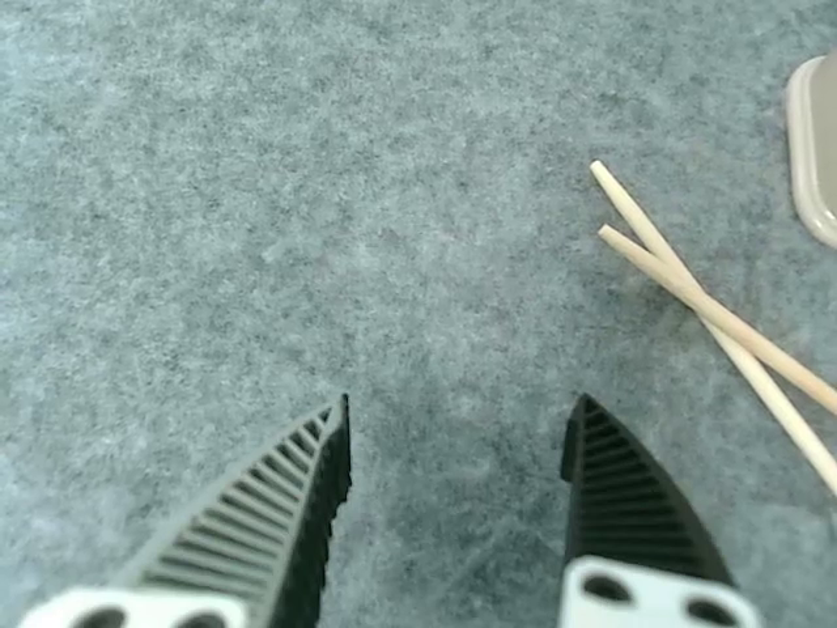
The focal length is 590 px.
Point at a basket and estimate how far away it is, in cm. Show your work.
Pixel: (816, 144)
Edge pixels: (811, 59), (811, 232)
Span in pixels = 232 - 59 = 173 px
Actual span: about 5.0 cm
Depth = focal length * actual span / span in pixels = 590 * 5.0 / 173 = 17.1 cm
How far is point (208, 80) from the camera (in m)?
0.169
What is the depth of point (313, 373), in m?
0.154
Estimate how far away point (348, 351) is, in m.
0.155
